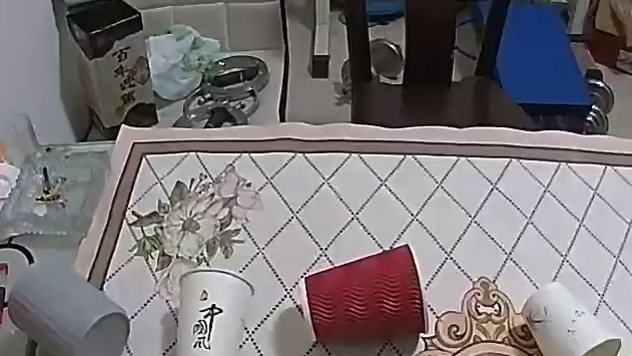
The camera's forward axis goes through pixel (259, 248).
(1) What translation vector, in mm, points from the camera to the grey canister? Axes: x right, y down, z forward.
Solution: (-165, 66, 529)
